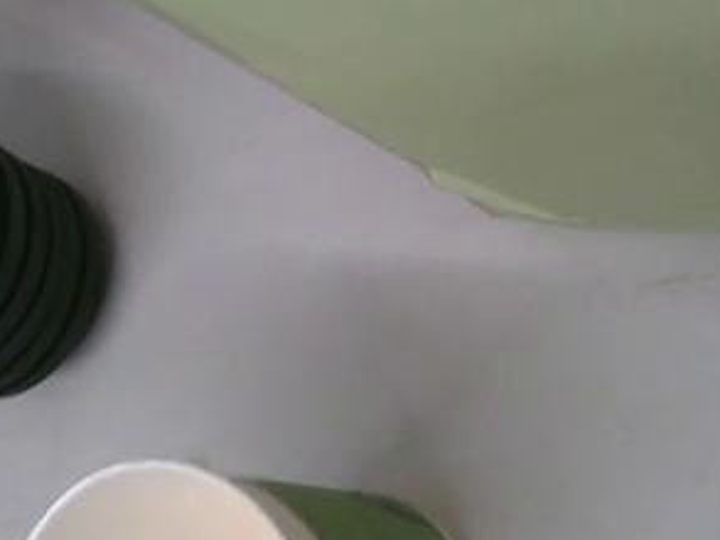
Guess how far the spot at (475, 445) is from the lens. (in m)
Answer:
It's 0.284 m away.
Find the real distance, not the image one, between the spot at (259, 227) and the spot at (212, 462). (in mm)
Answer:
That's roughly 82 mm.
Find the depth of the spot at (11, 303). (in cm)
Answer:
Depth: 31.3 cm.
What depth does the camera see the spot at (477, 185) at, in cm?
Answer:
Estimated at 22.9 cm.
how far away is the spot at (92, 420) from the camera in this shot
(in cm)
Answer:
Estimated at 35.4 cm.
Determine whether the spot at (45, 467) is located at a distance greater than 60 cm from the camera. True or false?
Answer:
False
